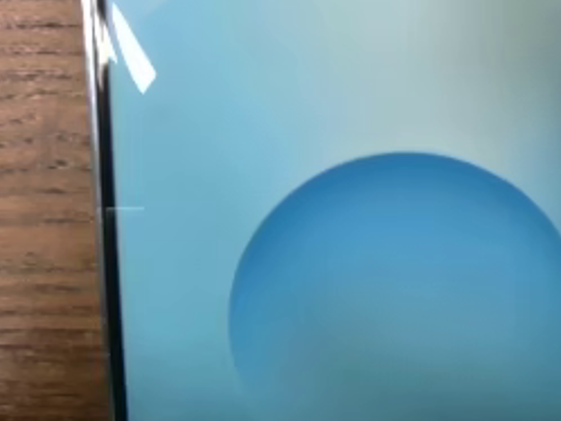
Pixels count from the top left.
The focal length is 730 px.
Measured from the camera, the spot at <79, 61> is 9 centimetres away.
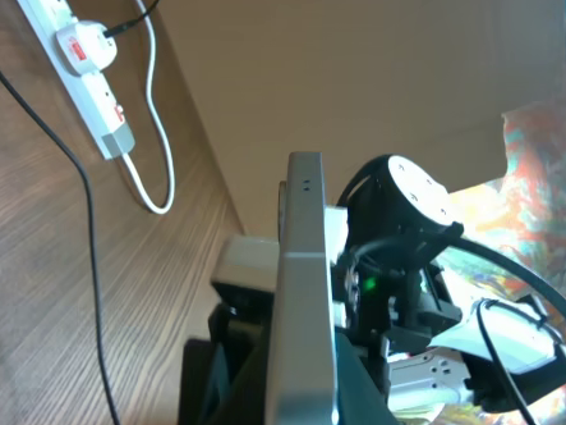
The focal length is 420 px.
Measured from the camera, the spot at <454, 233> is 25 centimetres away.
